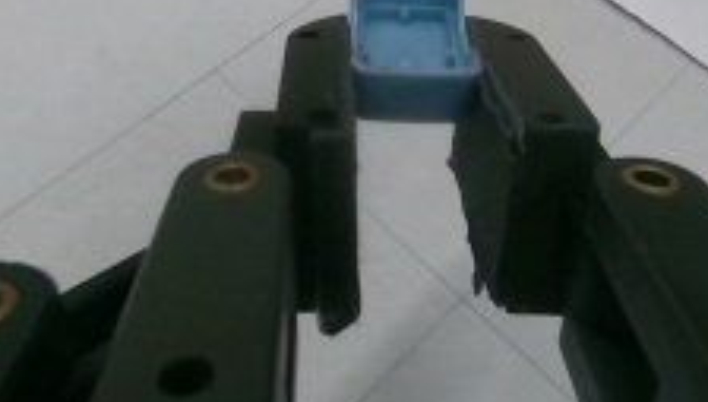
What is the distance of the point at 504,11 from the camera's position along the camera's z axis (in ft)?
0.657

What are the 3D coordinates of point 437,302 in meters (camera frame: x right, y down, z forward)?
(0.019, 0.023, 0.159)

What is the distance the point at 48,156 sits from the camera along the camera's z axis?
0.178 meters

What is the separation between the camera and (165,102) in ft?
0.610

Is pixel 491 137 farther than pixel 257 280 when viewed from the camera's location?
Yes

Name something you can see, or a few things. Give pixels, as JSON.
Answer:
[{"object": "blue cap", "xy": [412, 49]}]

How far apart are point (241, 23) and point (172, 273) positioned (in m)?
0.147

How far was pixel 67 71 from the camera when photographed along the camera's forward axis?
0.191 metres

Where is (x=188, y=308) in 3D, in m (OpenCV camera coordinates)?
(-0.015, 0.009, 0.061)

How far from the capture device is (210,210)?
74 mm

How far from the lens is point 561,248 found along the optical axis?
0.089 m

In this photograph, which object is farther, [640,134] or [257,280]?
[640,134]

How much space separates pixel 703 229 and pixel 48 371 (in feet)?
0.213

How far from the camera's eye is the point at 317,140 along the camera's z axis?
82 mm

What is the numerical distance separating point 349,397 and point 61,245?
0.078 meters

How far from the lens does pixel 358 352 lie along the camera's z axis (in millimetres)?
154

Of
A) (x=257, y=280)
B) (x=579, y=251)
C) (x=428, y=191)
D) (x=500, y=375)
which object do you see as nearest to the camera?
(x=257, y=280)

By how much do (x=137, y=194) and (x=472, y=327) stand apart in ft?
0.288
